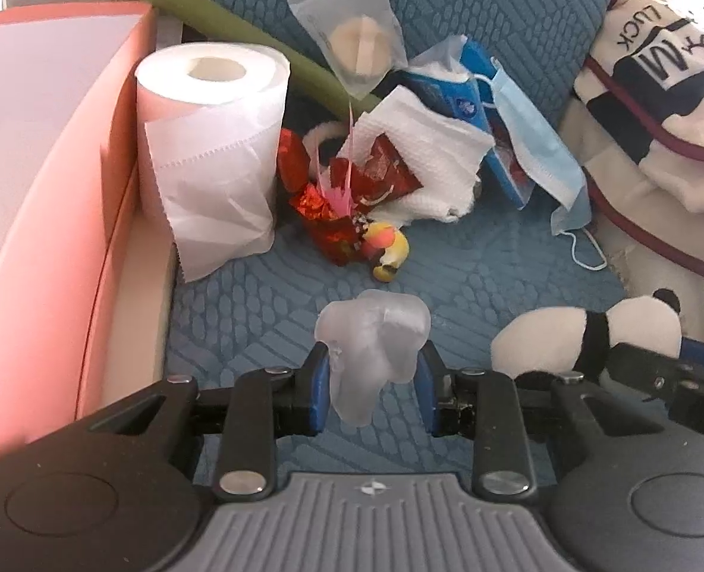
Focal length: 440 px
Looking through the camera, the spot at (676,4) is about 304 mm away.
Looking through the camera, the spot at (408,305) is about 154 mm away.
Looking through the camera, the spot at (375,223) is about 290 mm away.
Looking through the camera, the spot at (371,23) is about 300 mm away.
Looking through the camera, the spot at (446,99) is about 300 mm away.
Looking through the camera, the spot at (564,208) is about 357 mm away.
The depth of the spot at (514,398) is 91 mm.
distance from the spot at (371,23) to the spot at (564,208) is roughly 224 mm
